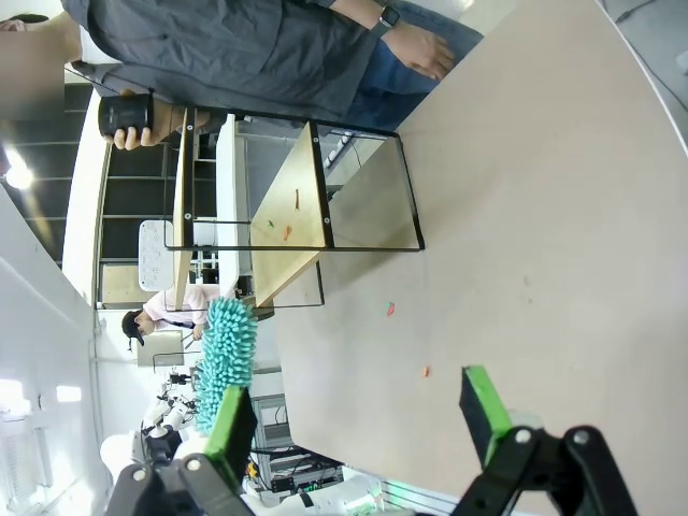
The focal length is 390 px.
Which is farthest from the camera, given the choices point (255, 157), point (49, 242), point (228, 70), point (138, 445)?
point (49, 242)

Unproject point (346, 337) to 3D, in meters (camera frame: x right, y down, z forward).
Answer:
(0.004, 0.150, 0.803)

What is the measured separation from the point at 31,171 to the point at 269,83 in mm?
5614

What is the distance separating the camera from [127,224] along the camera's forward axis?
5121 millimetres

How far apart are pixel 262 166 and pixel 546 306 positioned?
2.049m

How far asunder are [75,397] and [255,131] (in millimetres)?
3921

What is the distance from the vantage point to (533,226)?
39.1 centimetres

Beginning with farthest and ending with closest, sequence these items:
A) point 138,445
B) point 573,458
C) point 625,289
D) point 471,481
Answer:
point 138,445 → point 471,481 → point 625,289 → point 573,458

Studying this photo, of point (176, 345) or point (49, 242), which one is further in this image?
point (176, 345)

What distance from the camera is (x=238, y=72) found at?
0.612 meters

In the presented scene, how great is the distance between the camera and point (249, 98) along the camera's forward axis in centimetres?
69.1

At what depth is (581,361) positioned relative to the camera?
0.334 metres

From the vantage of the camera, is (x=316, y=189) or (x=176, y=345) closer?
(x=316, y=189)

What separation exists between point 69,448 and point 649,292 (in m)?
4.746

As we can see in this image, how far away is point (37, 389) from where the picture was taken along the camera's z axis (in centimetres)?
266.8

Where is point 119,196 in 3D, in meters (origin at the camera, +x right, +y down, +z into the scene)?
(-3.346, -1.033, 5.029)

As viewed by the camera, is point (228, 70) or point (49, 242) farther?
point (49, 242)

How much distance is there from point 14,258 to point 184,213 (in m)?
3.489

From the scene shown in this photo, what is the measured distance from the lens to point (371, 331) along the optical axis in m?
0.712

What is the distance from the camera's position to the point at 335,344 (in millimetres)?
854

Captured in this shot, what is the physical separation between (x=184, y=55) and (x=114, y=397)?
5740mm

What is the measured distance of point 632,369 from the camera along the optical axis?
28.0 centimetres

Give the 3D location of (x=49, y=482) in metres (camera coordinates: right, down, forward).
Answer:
(-2.708, 1.990, 2.380)
